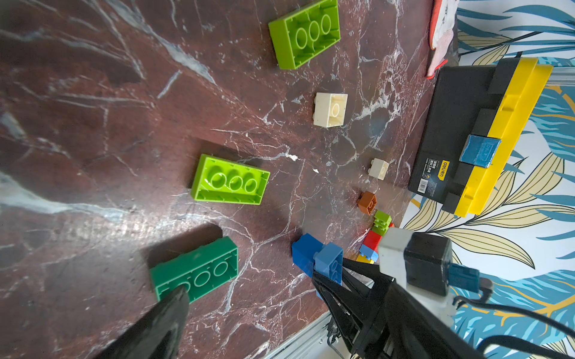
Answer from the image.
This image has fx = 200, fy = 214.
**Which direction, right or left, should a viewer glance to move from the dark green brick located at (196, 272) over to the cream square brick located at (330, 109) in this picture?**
right

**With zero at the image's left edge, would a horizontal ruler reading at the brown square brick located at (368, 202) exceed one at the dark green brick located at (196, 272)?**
yes

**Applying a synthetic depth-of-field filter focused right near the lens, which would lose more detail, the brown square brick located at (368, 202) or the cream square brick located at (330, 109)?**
the brown square brick

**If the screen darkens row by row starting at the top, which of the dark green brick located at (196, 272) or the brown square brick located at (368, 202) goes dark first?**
the brown square brick

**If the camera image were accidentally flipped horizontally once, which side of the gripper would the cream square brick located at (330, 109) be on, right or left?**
left

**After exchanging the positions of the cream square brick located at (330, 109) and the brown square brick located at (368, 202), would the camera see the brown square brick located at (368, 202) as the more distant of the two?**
no

